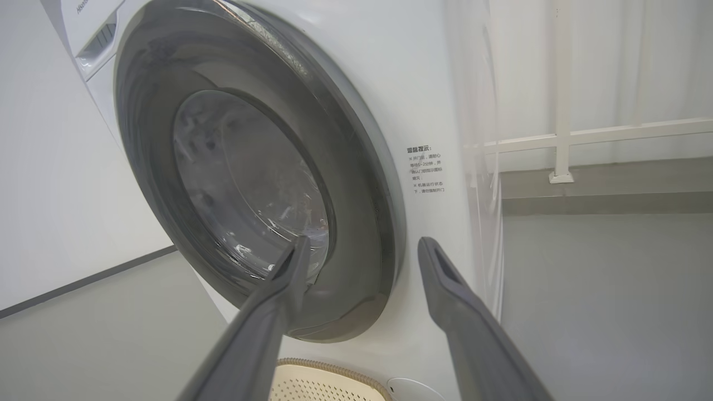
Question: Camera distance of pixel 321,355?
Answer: About 53.6 centimeters.

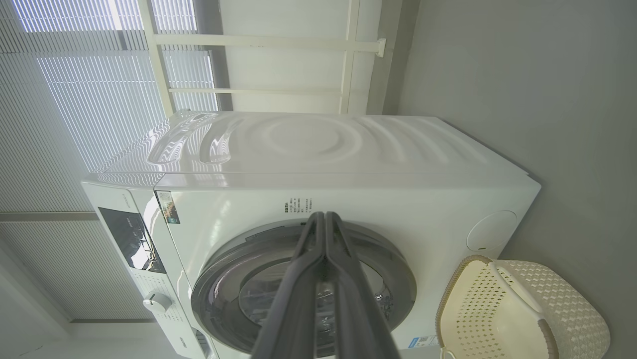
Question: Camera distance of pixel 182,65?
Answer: About 120.2 centimeters.

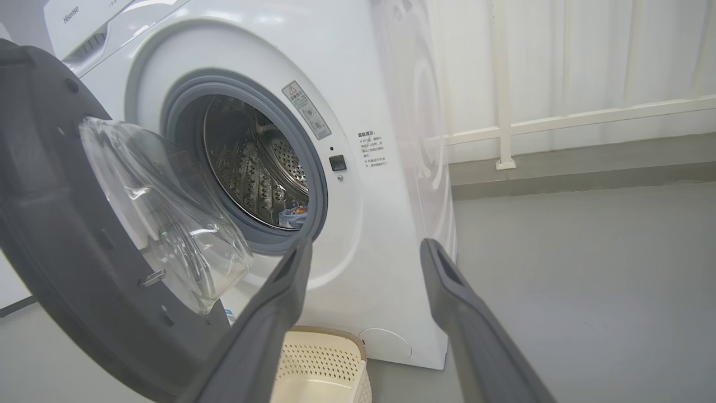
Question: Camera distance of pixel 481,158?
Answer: About 126.9 centimeters.

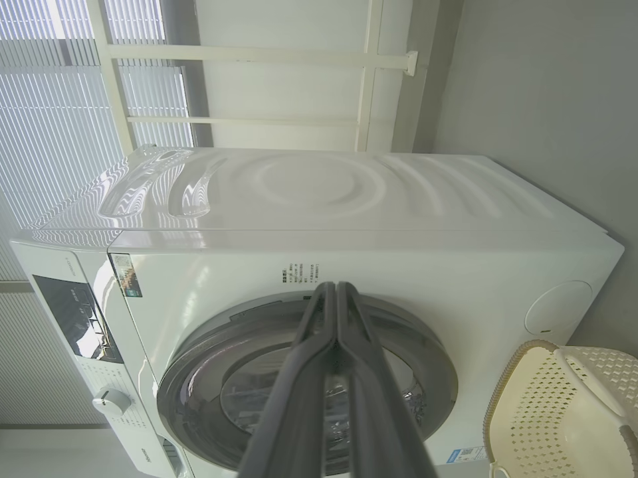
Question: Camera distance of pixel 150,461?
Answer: About 65.3 centimeters.

